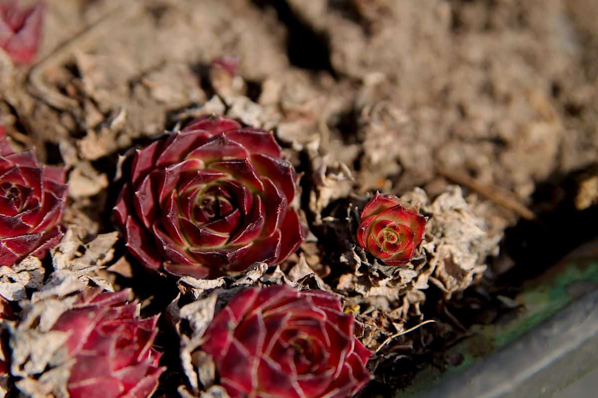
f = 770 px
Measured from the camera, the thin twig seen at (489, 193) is 23.2 cm away.
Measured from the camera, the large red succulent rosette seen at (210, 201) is 18.6 cm away.
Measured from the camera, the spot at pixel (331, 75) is 24.8 cm away.
